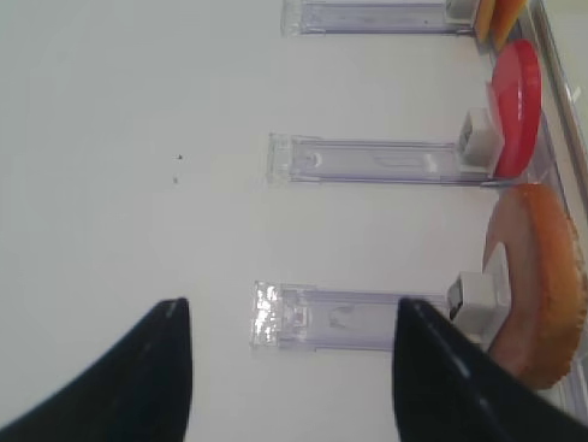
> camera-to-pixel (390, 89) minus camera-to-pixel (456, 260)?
78 millimetres.
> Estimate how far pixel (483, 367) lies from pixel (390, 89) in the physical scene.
364 millimetres.
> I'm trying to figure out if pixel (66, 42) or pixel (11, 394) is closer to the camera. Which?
Pixel (11, 394).
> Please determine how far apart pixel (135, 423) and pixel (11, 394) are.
275 millimetres.
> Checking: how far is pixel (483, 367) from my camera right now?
91 millimetres.
